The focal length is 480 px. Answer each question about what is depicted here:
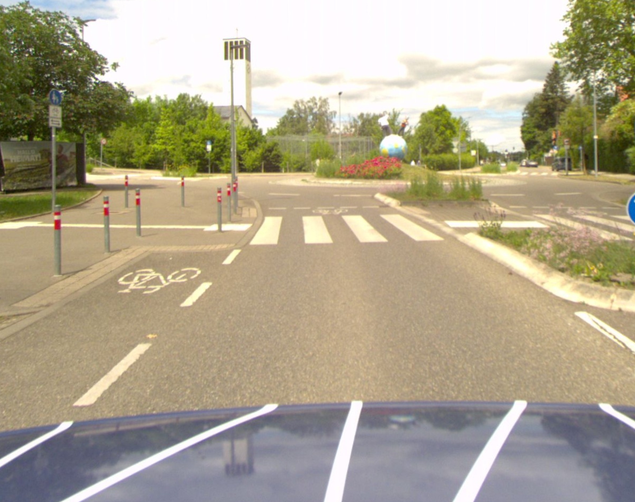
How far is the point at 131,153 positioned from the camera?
50.6 m

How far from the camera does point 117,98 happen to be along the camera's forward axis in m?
20.2

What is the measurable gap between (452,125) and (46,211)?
60984 millimetres

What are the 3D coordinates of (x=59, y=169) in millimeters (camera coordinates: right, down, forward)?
(-10777, -3568, 21209)

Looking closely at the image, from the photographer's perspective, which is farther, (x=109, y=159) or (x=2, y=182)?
(x=109, y=159)

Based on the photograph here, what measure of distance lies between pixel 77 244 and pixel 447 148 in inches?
2555

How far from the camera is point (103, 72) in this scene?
72.3 feet

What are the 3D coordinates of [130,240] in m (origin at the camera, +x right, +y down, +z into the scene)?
(-3.71, -0.28, 10.27)

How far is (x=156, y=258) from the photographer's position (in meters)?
8.67

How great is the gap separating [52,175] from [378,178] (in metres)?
16.2

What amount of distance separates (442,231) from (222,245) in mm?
4569

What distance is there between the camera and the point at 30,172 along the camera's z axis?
1979 centimetres

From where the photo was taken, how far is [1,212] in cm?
1373

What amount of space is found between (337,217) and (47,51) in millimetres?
13859

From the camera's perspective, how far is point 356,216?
525 inches

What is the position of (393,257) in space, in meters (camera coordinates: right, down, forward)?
(1.30, 0.08, 8.10)

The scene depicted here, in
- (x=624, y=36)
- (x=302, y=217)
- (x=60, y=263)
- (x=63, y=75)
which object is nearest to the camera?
(x=60, y=263)

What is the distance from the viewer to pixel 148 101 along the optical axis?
2260 inches

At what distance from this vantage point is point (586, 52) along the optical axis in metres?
43.2

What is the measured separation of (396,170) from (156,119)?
3922 cm

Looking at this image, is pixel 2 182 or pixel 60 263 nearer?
pixel 60 263

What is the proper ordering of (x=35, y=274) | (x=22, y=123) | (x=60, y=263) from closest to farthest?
(x=35, y=274), (x=60, y=263), (x=22, y=123)
